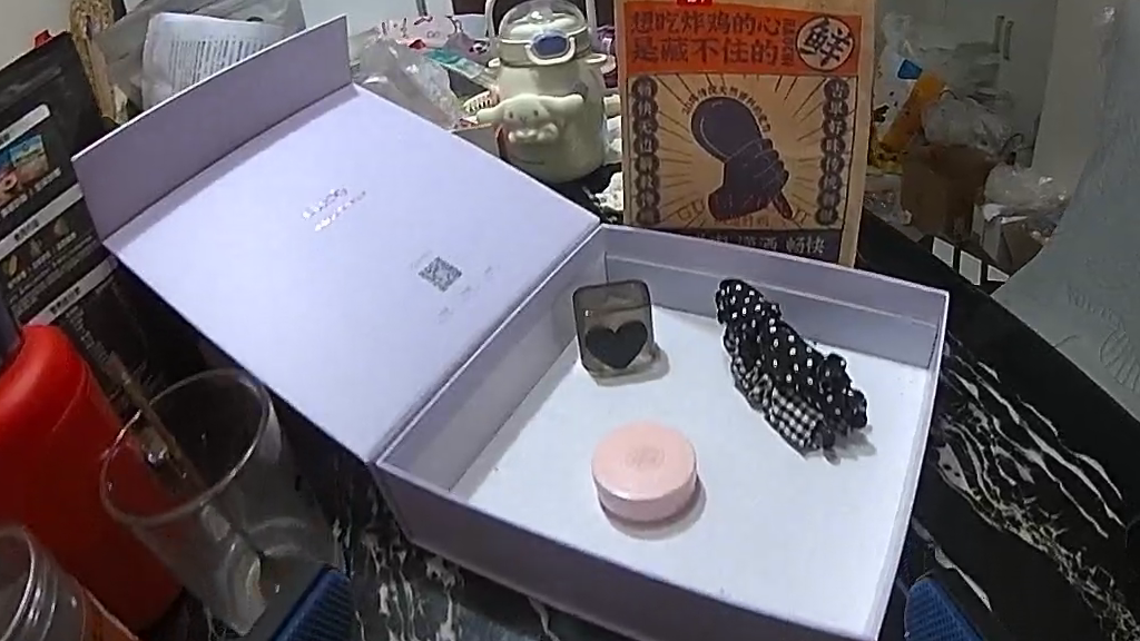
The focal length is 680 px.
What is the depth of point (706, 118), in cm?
38.5
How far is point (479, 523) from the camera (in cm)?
27.4
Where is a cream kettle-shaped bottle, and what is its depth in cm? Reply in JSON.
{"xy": [544, 88], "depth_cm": 53.5}
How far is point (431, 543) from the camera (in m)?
0.31
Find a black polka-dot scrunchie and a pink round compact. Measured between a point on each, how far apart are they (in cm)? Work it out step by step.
Black polka-dot scrunchie: pixel (789, 361), depth ≈ 33.9 cm
Pink round compact: pixel (645, 474), depth ≈ 31.5 cm
Difference across the image ≈ 9.1 cm
Depth difference = 33.9 − 31.5 = 2.4 cm
Straight-line distance = √(difference across the image² + depth difference²) = √(9.1² + 2.4²) = 9.4 cm
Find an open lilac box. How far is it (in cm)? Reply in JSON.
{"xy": [832, 565], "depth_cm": 29.3}
